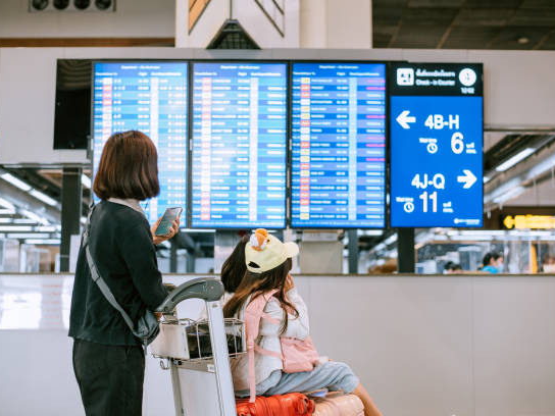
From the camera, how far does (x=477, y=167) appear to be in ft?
16.6

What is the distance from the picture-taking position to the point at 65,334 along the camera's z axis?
4.73 meters

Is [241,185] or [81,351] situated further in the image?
[241,185]

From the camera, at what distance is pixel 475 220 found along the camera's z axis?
5.01 meters

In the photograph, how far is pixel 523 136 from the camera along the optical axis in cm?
603

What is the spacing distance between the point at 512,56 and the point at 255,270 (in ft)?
12.0

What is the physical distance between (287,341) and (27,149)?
345 centimetres

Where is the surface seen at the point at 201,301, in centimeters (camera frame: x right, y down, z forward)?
(-56, 68, 476)

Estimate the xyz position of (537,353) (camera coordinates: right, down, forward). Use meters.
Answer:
(1.92, 1.07, 4.82)

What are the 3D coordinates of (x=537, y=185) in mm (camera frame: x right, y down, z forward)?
(3339, -295, 8396)

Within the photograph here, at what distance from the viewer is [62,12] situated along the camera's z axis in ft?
25.2

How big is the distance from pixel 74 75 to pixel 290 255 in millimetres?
3288

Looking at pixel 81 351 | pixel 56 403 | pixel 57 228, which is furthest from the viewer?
pixel 57 228

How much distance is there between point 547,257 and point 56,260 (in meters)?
5.88

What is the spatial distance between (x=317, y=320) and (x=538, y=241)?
17.8ft

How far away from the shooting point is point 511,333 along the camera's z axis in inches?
191

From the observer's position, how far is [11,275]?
15.7ft

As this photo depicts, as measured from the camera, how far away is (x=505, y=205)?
34.0 feet

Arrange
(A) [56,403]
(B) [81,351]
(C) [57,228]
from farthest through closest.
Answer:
1. (C) [57,228]
2. (A) [56,403]
3. (B) [81,351]

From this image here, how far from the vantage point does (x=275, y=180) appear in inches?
197

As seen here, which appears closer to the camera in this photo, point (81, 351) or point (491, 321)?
point (81, 351)

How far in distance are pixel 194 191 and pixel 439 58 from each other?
89.0 inches
